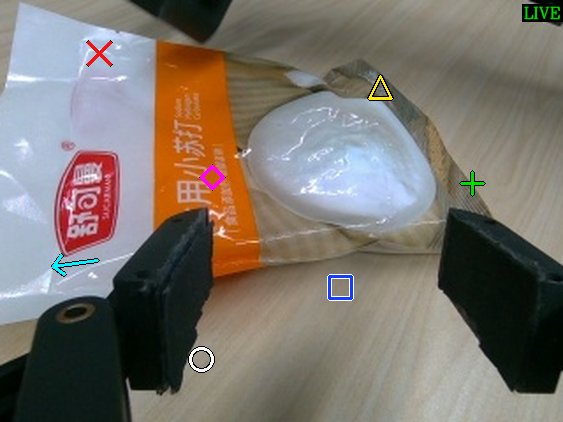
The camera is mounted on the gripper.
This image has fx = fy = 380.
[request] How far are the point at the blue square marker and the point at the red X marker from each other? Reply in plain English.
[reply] roughly 163 millimetres
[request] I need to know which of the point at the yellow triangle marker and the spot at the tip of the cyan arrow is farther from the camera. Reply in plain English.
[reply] The point at the yellow triangle marker is deeper.
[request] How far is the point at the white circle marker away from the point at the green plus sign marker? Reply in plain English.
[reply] Approximately 165 millimetres.
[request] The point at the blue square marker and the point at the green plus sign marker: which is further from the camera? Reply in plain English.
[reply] The point at the green plus sign marker, I'd say.
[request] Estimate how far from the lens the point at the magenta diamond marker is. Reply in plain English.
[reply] The point at the magenta diamond marker sits about 157 millimetres away.
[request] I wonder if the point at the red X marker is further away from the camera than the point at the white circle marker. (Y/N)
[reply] Y.
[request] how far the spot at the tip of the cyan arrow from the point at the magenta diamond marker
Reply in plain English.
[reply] About 64 millimetres apart.
